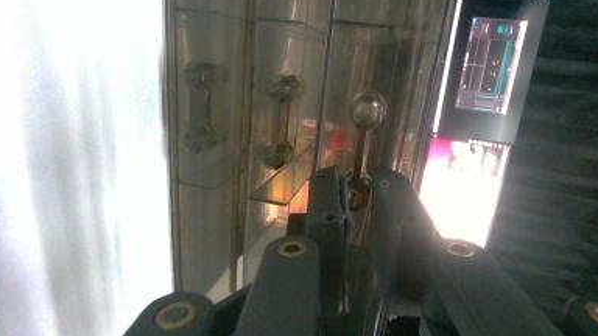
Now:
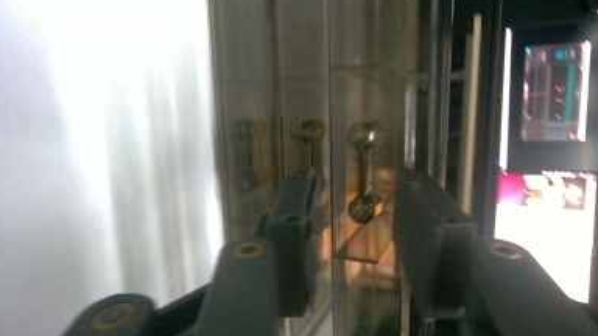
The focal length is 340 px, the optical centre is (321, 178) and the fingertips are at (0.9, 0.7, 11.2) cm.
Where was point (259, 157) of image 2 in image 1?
[218, 110]
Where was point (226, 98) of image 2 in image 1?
[181, 31]
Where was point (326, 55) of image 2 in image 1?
[324, 3]
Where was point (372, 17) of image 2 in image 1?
out of view
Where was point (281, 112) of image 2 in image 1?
[252, 59]
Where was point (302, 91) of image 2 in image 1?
[282, 35]
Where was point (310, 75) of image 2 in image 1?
[297, 20]
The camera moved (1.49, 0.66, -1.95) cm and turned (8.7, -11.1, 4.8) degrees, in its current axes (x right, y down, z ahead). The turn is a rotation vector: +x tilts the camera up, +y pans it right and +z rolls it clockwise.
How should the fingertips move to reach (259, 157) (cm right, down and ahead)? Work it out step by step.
Same point in image 1: (218, 110)
Lens distortion: small
Corrected for the turn = (218, 110) rotated by (-8.7, 11.1, -4.8) degrees = (285, 170)
Shift in x = 285 − 259 = 26 px
Pixels from centre = 285 − 321 = -36 px
Depth = (focal length × move right − pixels from centre × move ahead) / shift = (340 × 1.49 − (-36) × (-1.95)) / 26 = (506.6 − 70.2) / 26 = 436.4 / 26 = 16.8 cm
Right of the camera = (x − centre x) × depth / focal length = (259 − 321) × 16.8 / 340 = -3.1 cm
Down from the camera = (y − centre y) × depth / focal length = (157 − 178) × 16.8 / 340 = -1.0 cm
Offset = (right, down, depth) − fingertips = (-3.1, -1.0, 16.8) − (0.9, 0.7, 11.2) = (-4.0, -1.7, 5.6) cm
Is that point where the fingertips would close? no
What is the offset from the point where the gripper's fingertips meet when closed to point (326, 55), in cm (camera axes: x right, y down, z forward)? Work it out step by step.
Same point in image 1: (324, 3)
Lens distortion: small
Corrected for the turn = (324, 3) rotated by (-8.7, 11.1, -4.8) degrees = (377, 60)
Shift in x = 377 − 326 = 51 px
Pixels from centre = 377 − 321 = 56 px
Depth = (focal length × move right − pixels from centre × move ahead) / shift = (340 × 1.49 − 56 × (-1.95)) / 51 = (506.6 − (-109.2)) / 51 = 615.8 / 51 = 12.1 cm
Right of the camera = (x − centre x) × depth / focal length = (326 − 321) × 12.1 / 340 = 0.2 cm
Down from the camera = (y − centre y) × depth / focal length = (55 − 178) × 12.1 / 340 = -4.4 cm
Offset = (right, down, depth) − fingertips = (0.2, -4.4, 12.1) − (0.9, 0.7, 11.2) = (-0.7, -5.1, 0.9) cm
Is that point where the fingertips would close? no
